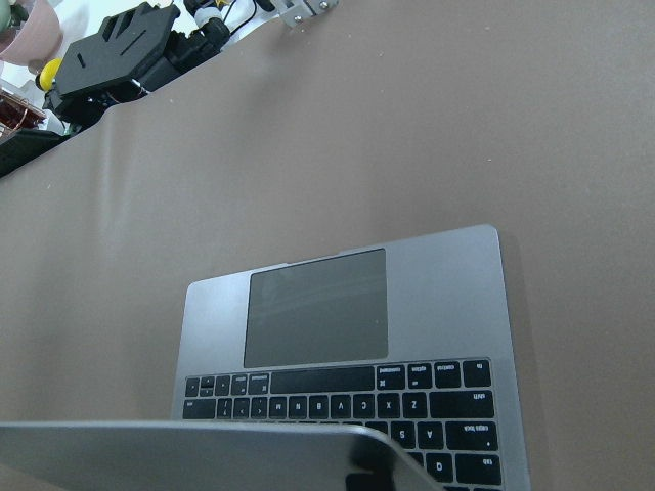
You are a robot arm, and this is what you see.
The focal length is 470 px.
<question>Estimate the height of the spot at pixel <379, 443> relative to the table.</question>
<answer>Roughly 8.0 in.</answer>
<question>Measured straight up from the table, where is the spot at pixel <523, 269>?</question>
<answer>Roughly 0.0 in.</answer>
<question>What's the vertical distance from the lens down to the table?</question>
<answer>Roughly 12.8 in.</answer>
